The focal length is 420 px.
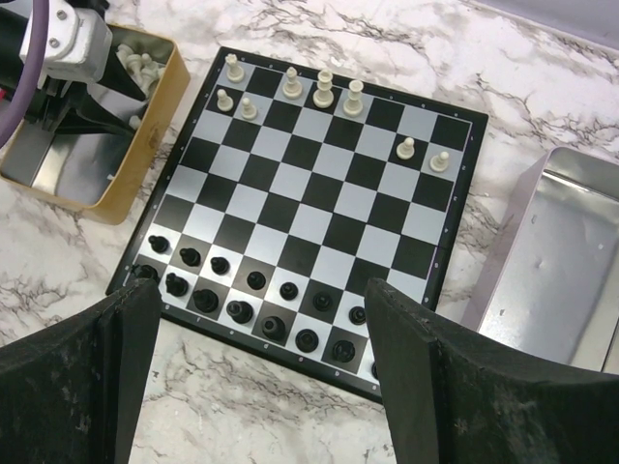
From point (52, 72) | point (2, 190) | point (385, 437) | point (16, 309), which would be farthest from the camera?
point (2, 190)

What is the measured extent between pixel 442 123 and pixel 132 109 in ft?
1.045

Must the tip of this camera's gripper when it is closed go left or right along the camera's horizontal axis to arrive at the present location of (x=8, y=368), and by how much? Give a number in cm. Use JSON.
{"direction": "left", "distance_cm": 3.4}

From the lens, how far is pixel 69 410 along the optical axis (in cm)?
8.1

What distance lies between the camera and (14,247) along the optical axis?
1.319 ft

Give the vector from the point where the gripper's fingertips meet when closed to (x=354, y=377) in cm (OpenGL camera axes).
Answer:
(5.4, -10.0, -20.1)

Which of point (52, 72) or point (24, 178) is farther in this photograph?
point (24, 178)

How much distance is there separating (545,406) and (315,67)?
1.470 feet

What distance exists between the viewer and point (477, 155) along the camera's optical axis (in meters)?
0.404

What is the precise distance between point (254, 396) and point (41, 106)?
1.004 feet

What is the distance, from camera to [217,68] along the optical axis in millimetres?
437

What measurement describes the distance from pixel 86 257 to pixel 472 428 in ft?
1.348

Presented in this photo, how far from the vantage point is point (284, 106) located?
42.0cm

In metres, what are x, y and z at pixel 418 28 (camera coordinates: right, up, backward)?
(0.117, 0.220, -0.464)

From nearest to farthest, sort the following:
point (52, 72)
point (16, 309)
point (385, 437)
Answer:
point (52, 72), point (385, 437), point (16, 309)

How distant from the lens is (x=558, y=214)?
400 mm

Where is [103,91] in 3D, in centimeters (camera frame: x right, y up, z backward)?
(-22.4, 15.4, -44.0)

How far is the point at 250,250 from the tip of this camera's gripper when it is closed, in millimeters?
235

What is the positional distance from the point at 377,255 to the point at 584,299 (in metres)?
0.181

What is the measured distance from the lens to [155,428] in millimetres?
354

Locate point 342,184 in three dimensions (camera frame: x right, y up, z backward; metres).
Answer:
(0.030, 0.045, -0.396)

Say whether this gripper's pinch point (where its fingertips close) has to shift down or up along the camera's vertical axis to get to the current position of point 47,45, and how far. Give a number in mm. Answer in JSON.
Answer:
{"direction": "up", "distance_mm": 141}

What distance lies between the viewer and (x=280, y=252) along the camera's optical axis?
0.379 meters

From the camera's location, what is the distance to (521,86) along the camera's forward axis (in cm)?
44.1

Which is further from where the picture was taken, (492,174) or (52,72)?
(492,174)
